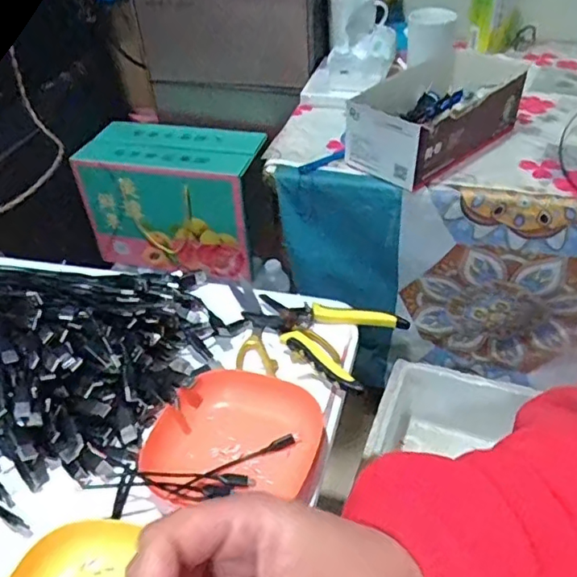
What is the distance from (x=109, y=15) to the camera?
1.044 metres

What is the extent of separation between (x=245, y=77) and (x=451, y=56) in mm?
342

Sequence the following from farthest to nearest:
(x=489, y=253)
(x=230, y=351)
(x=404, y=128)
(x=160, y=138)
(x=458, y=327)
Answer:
(x=160, y=138), (x=458, y=327), (x=489, y=253), (x=404, y=128), (x=230, y=351)

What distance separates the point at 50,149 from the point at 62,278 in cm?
38.3

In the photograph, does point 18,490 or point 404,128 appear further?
point 404,128

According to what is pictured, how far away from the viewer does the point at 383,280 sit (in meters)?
0.900

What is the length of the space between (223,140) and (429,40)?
38.1 cm

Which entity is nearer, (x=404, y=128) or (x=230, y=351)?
(x=230, y=351)

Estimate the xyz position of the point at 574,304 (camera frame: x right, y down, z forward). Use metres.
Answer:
(0.411, 0.023, 0.822)

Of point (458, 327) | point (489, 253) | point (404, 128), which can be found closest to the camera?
point (404, 128)

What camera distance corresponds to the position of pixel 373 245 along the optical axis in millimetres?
846

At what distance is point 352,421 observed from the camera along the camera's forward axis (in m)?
1.136

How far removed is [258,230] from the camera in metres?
1.094

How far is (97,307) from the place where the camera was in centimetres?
54.2

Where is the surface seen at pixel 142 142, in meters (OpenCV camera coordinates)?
(-0.259, -0.259, 1.013)

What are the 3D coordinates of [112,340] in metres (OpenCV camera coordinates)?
(-0.164, 0.048, 0.533)

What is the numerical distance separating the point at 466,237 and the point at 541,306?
0.555ft

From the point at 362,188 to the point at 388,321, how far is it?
25.0 centimetres

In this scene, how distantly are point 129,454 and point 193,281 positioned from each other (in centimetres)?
22.4

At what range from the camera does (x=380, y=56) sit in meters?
0.894

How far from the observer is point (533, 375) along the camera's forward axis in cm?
93.3

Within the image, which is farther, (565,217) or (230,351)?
(565,217)

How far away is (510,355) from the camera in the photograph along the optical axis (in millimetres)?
934
